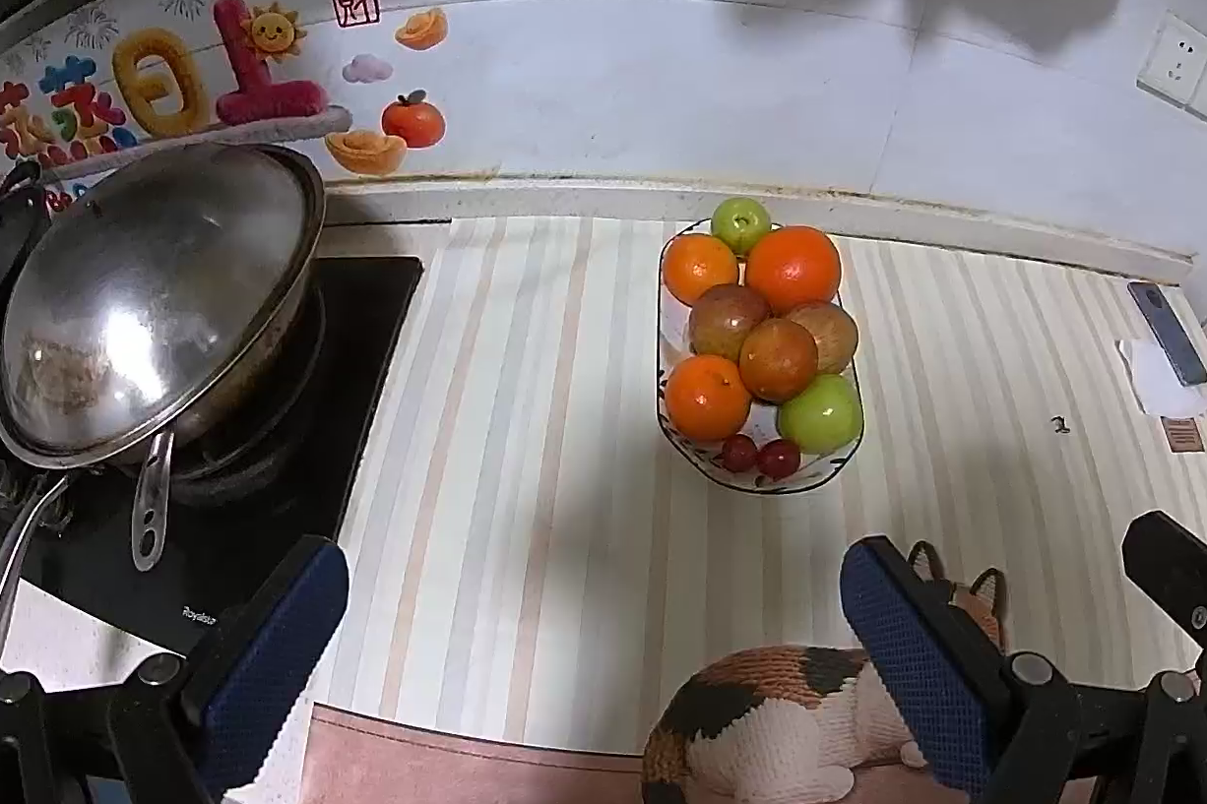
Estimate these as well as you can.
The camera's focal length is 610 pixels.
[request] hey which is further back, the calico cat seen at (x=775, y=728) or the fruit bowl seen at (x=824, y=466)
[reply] the fruit bowl
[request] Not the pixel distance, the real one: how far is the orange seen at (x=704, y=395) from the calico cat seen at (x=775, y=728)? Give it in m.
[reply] around 0.229 m
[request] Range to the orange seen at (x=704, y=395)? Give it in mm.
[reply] around 403 mm
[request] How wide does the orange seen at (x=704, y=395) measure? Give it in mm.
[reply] around 56 mm
